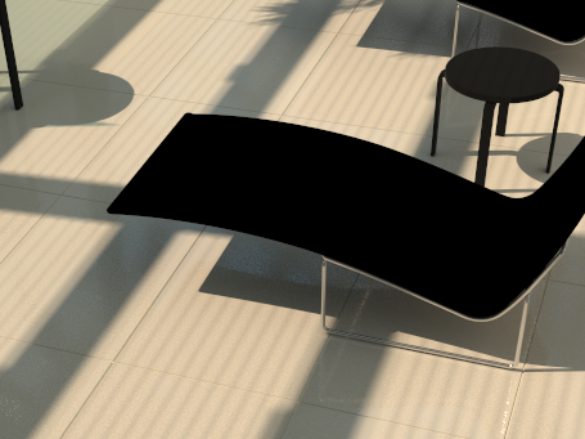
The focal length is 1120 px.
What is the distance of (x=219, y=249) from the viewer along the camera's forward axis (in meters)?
5.38

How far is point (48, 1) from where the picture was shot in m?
7.89

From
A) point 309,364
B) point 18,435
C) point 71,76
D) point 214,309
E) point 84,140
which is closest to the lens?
point 18,435

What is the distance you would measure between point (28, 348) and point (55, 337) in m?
0.13

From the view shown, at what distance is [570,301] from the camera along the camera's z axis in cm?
502

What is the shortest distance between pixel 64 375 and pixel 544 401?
1.96 meters

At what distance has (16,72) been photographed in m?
6.49

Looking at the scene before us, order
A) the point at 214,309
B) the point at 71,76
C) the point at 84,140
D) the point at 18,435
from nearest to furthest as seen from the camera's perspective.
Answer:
the point at 18,435 < the point at 214,309 < the point at 84,140 < the point at 71,76

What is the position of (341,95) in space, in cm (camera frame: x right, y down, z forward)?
(28, -70, 668)

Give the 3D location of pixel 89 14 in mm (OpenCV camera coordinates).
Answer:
(-1364, -1347, 7699)

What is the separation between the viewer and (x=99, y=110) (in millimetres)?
6568

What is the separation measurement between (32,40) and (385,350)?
3752mm

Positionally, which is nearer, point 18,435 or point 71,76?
point 18,435

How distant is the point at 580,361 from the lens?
468 cm

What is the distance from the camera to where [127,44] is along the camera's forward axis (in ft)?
24.0

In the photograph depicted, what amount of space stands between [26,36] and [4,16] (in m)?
1.14

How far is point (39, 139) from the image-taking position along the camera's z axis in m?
6.29

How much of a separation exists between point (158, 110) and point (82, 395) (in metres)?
2.46

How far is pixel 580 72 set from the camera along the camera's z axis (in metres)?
6.89

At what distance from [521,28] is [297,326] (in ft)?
10.9

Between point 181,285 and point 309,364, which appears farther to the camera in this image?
point 181,285

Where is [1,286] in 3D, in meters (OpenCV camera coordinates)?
(-1.34, 0.31, 5.13)

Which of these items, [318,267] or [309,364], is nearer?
[309,364]
